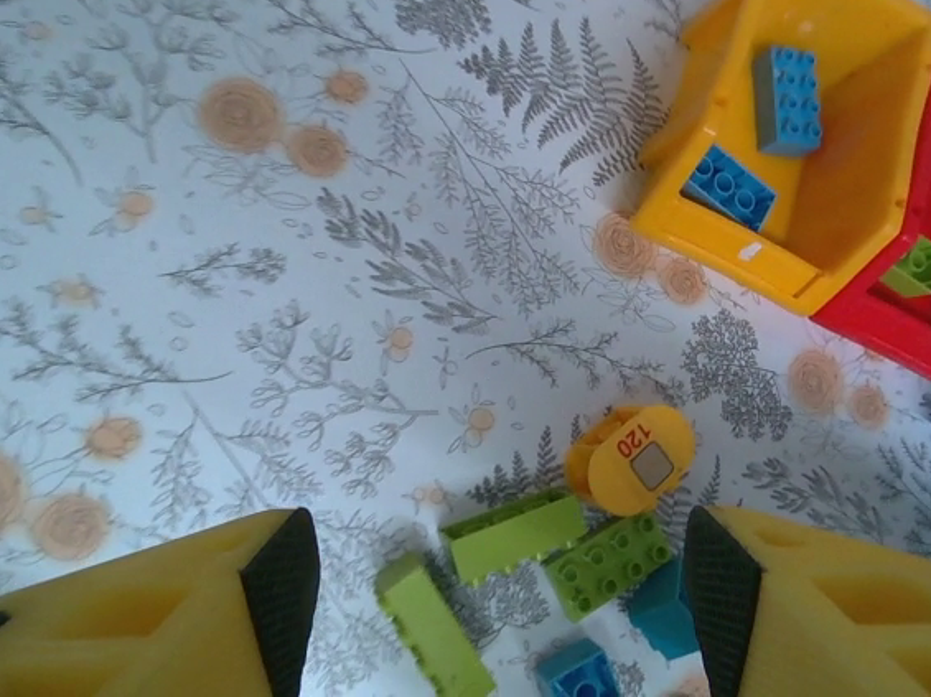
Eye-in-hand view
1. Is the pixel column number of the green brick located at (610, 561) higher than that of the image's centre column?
Yes.
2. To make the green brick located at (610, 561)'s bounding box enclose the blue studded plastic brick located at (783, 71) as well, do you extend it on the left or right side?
Right.
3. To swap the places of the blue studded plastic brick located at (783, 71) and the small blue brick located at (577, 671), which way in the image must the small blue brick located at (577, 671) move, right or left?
Right.
